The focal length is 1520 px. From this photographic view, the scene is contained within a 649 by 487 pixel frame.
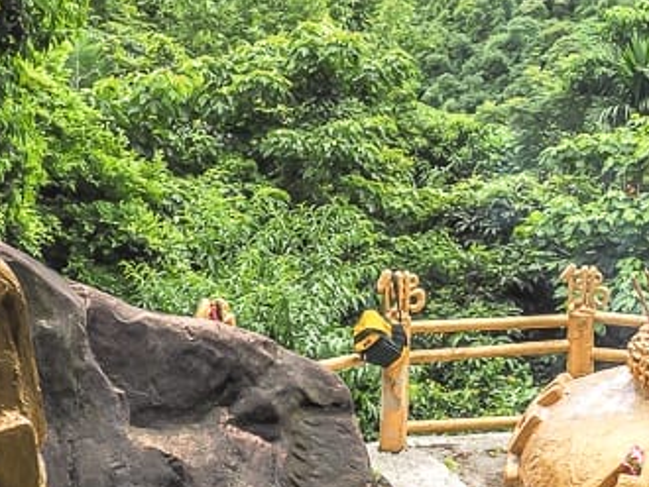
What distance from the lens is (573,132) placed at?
1643 cm

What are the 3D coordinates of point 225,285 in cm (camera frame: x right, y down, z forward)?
(-78, 33, 1212)

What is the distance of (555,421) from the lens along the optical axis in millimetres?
7951

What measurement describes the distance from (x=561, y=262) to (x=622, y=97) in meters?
2.36

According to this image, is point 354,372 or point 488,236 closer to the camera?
point 354,372

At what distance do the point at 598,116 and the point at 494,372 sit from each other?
3521 millimetres

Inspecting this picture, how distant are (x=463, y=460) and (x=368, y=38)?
7922 mm

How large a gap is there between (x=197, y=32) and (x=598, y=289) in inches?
499

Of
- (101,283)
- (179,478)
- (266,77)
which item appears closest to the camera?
(179,478)

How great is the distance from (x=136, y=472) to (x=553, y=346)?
583cm

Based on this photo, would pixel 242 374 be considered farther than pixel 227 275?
No

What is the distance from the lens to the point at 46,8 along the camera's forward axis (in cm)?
965

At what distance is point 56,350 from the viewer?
5155 millimetres

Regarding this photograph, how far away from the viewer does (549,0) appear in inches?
970

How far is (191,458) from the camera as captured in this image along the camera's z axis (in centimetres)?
534

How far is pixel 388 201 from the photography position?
15466 millimetres

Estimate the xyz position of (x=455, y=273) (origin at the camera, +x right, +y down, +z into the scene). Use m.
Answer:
(1.33, 0.31, 15.34)

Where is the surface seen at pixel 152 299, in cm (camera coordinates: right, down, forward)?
(-131, 43, 1175)

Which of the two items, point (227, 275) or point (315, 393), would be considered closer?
point (315, 393)

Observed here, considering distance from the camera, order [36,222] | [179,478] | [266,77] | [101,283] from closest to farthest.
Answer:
[179,478] → [36,222] → [101,283] → [266,77]

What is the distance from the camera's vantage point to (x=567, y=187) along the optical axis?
596 inches

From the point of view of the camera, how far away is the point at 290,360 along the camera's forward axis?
5937 millimetres

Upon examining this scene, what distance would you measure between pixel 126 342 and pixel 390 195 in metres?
10.0
